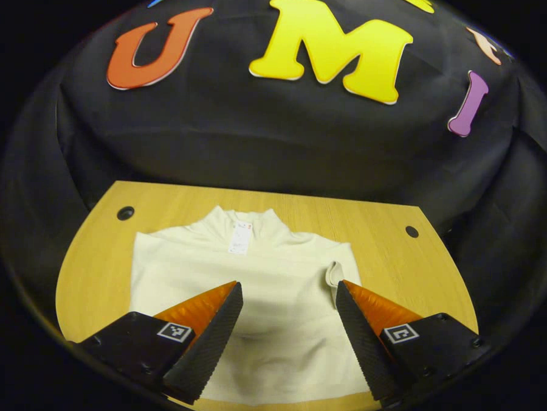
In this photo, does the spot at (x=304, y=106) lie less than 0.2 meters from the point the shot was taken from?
no

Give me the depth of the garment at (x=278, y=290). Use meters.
around 0.332 meters

